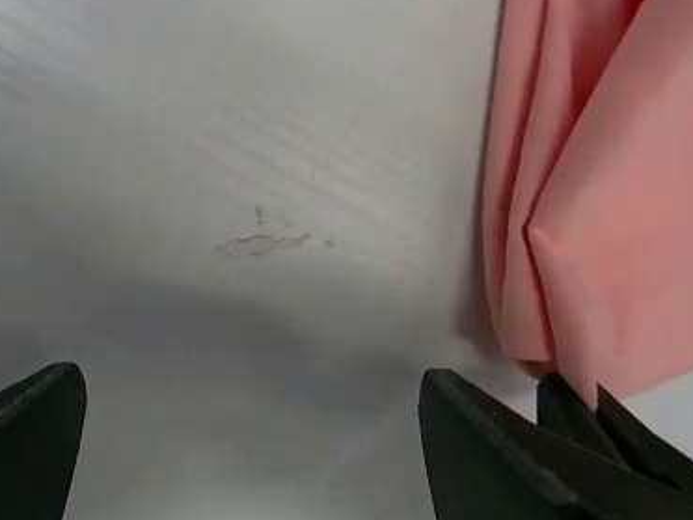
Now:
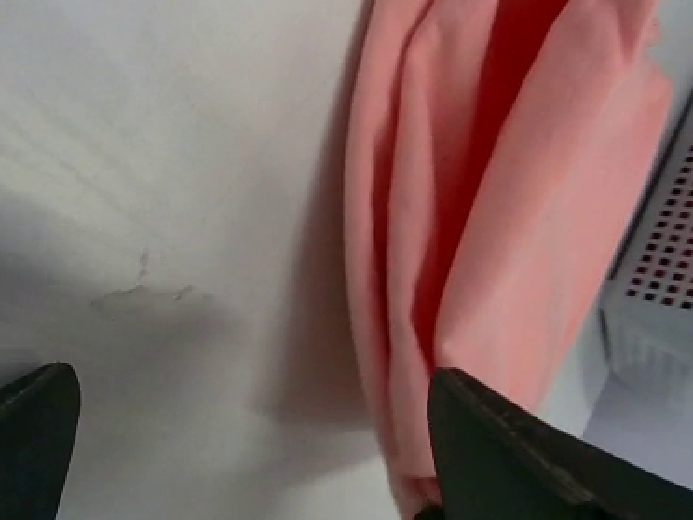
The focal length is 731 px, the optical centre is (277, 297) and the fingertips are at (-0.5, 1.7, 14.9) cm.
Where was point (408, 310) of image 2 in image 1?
[522, 223]
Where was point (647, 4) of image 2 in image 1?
out of view
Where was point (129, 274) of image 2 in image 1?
[246, 225]
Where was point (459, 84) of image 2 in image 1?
[601, 12]
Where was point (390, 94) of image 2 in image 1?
[534, 34]
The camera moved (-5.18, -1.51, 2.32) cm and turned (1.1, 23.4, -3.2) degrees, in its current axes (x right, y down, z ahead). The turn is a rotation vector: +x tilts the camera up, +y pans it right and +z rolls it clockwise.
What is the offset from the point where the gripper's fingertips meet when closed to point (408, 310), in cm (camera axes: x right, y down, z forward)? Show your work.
In image 1: (522, 223)
Lens distortion: small
With the camera's turn undone = (522, 223) rotated by (-1.1, -23.4, 3.2) degrees = (218, 246)
Disparity in x = 218 - 408 = -190 px
Pixels from centre = 218 - 277 = -59 px
Depth = (focal length * move right - pixels from centre * move ahead) / disparity = (731 * (-5.18) - (-59) * 2.32) / (-190) = (-3786.58 - (-136.88)) / (-190) = -3649.7 / (-190) = 19.2 cm
Right of the camera = (x - centre x) * depth / focal length = (408 - 277) * 19.2 / 731 = 3.4 cm
Down from the camera = (y - centre y) * depth / focal length = (310 - 297) * 19.2 / 731 = 0.3 cm
Offset = (right, down, depth) - fingertips = (3.4, 0.3, 19.2) - (-0.5, 1.7, 14.9) = (3.9, -1.4, 4.3) cm
Between the fingers? no
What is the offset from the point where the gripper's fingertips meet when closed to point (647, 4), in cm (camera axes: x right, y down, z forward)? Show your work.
In image 1: out of view, so can't triangulate
Depth by eye ≈ 17.6 cm
Right of the camera = (x - centre x) * depth / focal length = (647 - 277) * 17.6 / 731 = 8.9 cm
Down from the camera = (y - centre y) * depth / focal length = (4 - 297) * 17.6 / 731 = -7.1 cm
Offset = (right, down, depth) - fingertips = (8.9, -7.1, 17.6) - (-0.5, 1.7, 14.9) = (9.4, -8.8, 2.7) cm
Between the fingers? no
